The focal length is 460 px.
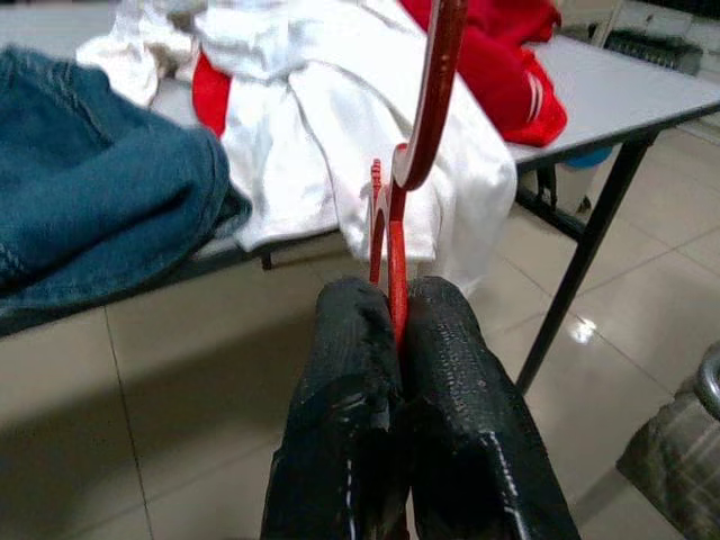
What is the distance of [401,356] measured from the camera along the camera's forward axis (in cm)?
7.5

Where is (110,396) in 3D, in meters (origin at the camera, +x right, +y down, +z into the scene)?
(-0.513, 0.277, 0.936)

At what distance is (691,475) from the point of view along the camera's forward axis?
0.507 metres

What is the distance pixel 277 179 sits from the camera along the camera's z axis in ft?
0.917

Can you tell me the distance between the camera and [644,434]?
54.9 centimetres

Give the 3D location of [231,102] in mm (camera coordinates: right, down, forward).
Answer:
(-100, -126, 355)

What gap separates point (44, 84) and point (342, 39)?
0.650ft

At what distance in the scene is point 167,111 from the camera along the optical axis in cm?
38.1

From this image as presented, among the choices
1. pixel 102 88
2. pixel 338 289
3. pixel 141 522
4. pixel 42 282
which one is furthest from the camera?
pixel 141 522

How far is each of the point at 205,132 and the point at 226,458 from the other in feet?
2.542

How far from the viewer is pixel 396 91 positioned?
0.313 metres

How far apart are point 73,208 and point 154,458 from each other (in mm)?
793

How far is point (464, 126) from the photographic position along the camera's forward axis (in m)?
0.336

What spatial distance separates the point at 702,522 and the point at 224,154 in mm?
639

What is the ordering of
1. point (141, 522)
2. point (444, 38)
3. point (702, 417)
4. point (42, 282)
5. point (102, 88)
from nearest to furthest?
point (444, 38) → point (42, 282) → point (102, 88) → point (702, 417) → point (141, 522)

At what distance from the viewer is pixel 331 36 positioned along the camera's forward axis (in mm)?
339

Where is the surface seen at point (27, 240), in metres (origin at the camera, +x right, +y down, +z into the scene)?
(-0.155, -0.011, 0.212)

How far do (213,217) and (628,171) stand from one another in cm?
58.3

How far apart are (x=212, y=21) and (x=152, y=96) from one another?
0.105m

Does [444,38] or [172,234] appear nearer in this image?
[444,38]

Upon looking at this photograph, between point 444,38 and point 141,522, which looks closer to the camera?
point 444,38

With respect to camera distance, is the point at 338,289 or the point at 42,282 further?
the point at 42,282

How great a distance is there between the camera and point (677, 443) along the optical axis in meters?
0.514
